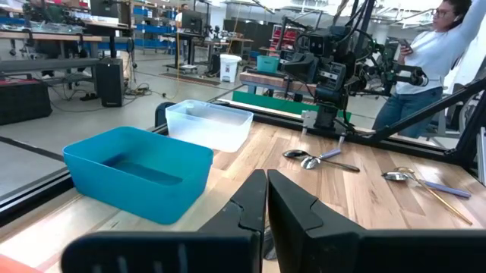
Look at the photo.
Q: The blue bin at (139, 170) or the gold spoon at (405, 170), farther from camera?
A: The gold spoon.
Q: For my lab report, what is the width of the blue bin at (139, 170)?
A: 0.198 m.
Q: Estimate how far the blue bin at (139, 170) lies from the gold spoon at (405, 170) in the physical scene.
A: 0.590 m.
